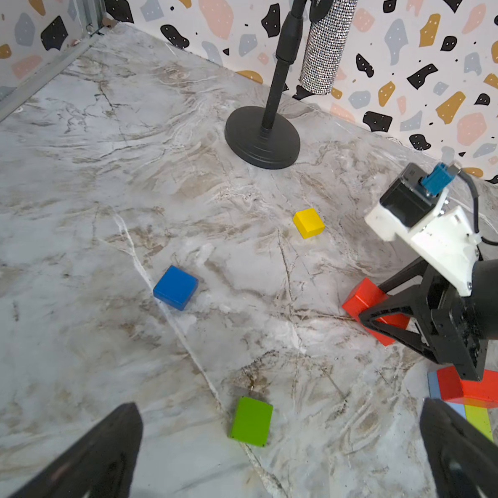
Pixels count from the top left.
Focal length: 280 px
Question: A tight bounding box around the red block near (488, 393) must grow to also include the green block near (252, 416). Which side edge has to be pushed outward, the left or right one?
Answer: left

Question: Would you need to subtract from the red block near (488, 393)'s x-coordinate to reach the centre's x?
Answer: yes

Question: If the gripper were lined up over the yellow cube near (308, 223) but meant to reach the blue cube near (177, 284), which way should it shift in the image, right or left?
Answer: left

Question: Which way would a fan aimed from the yellow cube near (308, 223) at the blue cube near (177, 284) push the air, left or right as seen by the camera?
Answer: left

Question: Suppose the gripper picks items starting from the bottom of the frame and working up. Which of the yellow cube near (308, 223) or the red block near (488, 393) does it pick first?
Answer: the red block

Question: Is the claim 'the green block near (252, 416) is nearer the camera than the yellow cube near (308, 223)' false?
Answer: no

